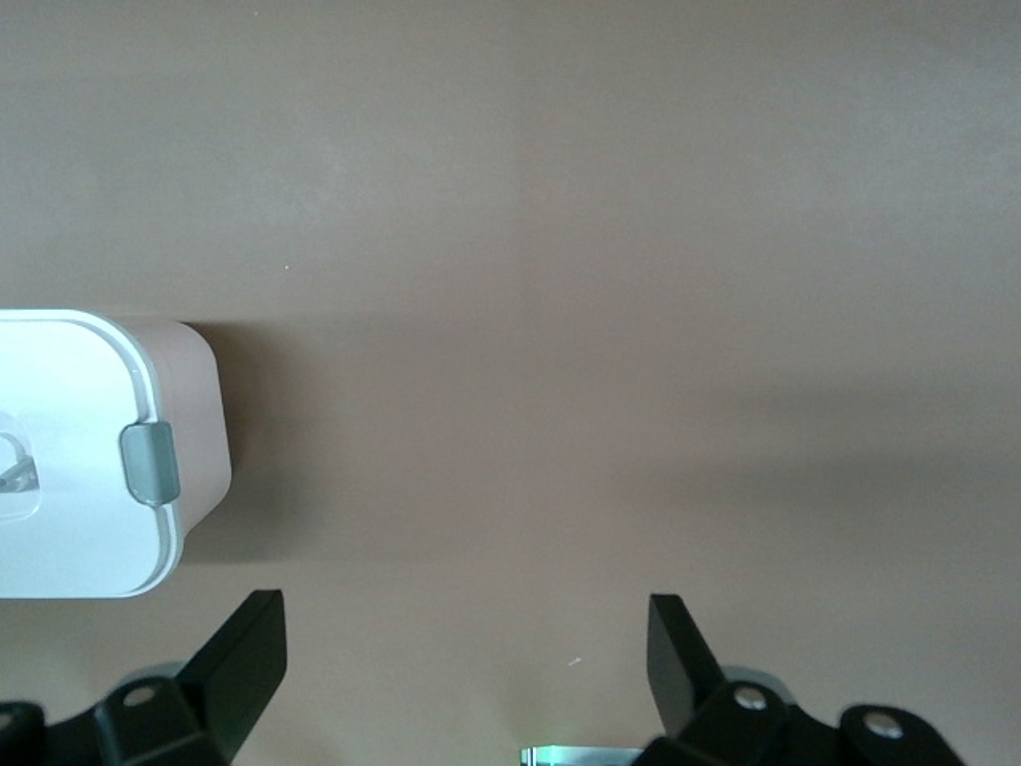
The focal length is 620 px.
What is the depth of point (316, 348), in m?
0.599
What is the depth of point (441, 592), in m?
0.644
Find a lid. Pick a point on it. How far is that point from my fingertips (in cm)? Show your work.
Where the fingertips would meet: pixel (473, 610), depth ≈ 16.4 cm
Lid: pixel (90, 487), depth ≈ 47.0 cm
Forward = object depth - fingertip depth = 47.0 - 16.4 = 30.6 cm
Right of the fingertips ≈ -31.5 cm
Down from the fingertips ≈ 1.9 cm
Straight-line distance = √(forward² + right² + down²) = √(30.6² + (-31.5)² + 1.9²) = 44.0 cm
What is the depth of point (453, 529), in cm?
62.8
